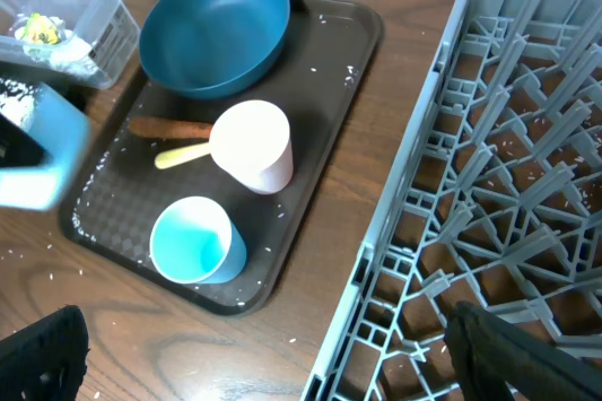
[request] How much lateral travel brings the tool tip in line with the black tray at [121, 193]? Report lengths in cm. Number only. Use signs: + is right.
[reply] -18
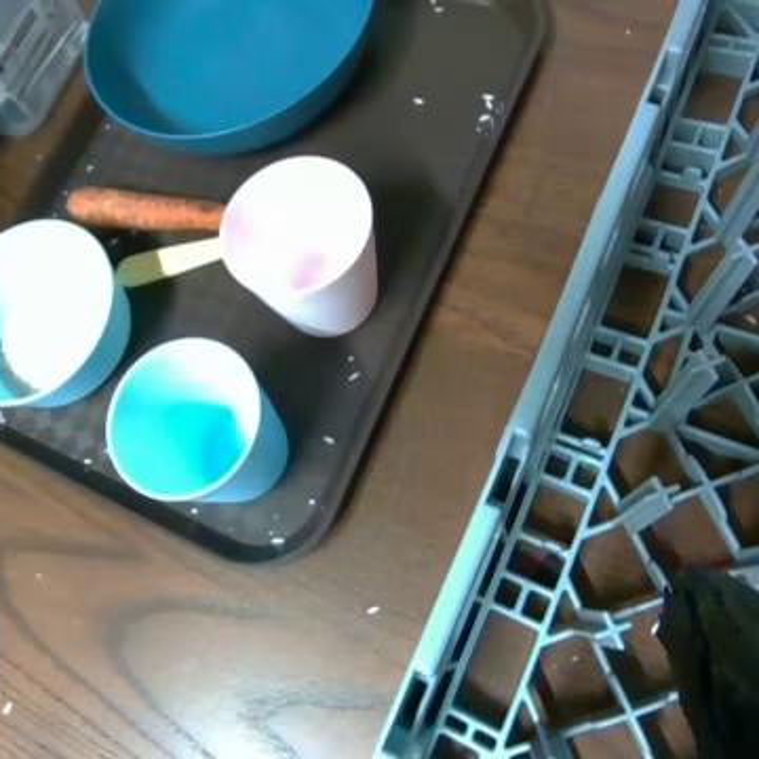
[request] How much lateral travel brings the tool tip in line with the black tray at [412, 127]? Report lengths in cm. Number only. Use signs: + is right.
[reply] +6
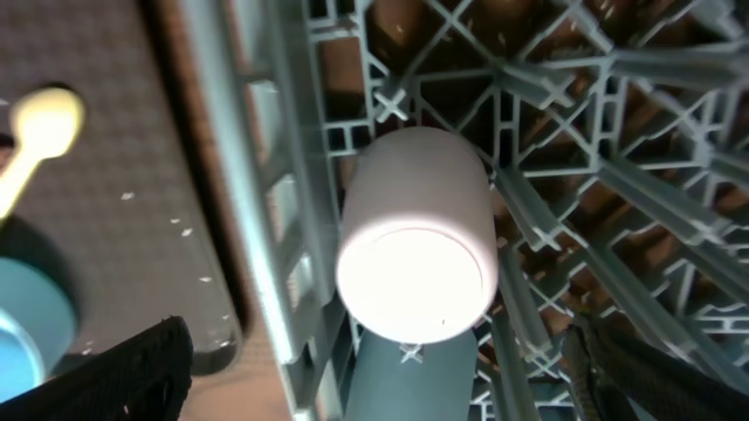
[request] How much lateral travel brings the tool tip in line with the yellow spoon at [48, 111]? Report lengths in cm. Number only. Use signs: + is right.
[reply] -20
